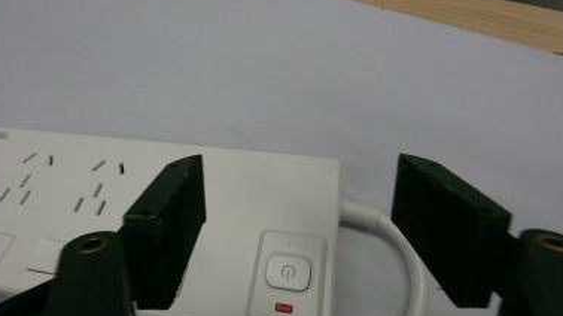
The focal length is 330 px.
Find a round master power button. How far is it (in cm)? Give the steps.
Pixel: (286, 270)
Endpoints: (266, 271), (309, 276)
Span in the image = √((309 − 266)² + (276 − 271)²) = 43 px
Real span ≈ 1.8 cm
Distance from the camera = focal length × real span ÷ span in the image = 330 × 1.8 ÷ 43 = 13.8 cm
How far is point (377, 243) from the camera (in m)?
0.16
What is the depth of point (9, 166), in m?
0.18
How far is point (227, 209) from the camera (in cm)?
15.2
